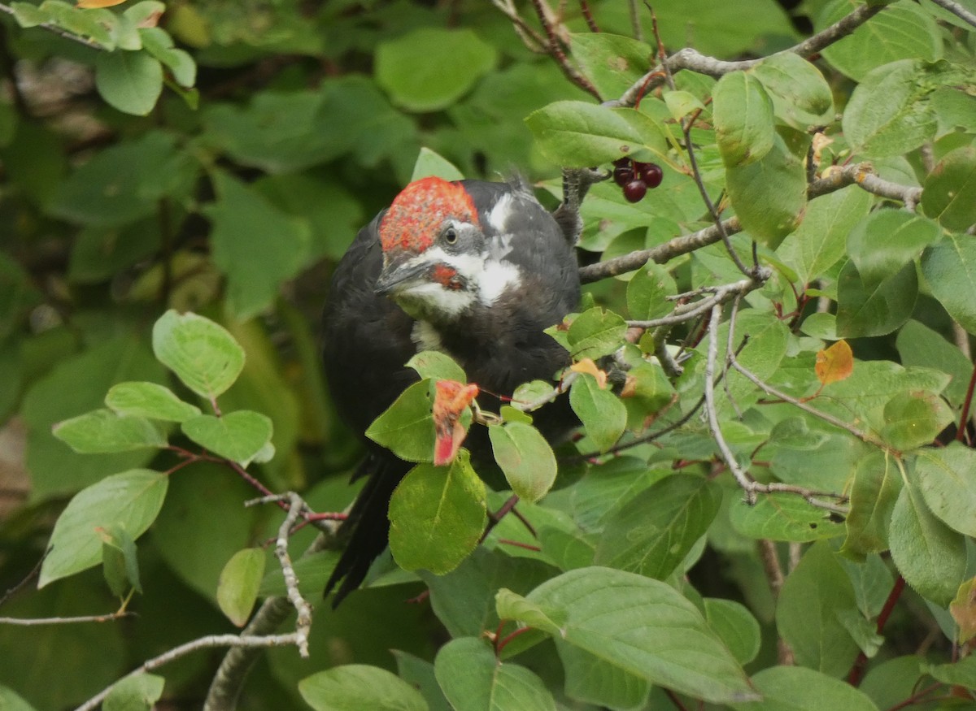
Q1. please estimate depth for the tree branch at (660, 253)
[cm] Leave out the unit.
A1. 70.7

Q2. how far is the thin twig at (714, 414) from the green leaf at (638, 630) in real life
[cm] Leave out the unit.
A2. 8.7

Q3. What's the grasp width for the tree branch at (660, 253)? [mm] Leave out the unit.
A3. 8

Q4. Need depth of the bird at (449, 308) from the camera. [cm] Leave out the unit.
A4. 79.7

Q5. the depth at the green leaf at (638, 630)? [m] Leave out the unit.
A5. 0.582

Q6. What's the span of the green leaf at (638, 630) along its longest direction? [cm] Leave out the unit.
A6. 10.0

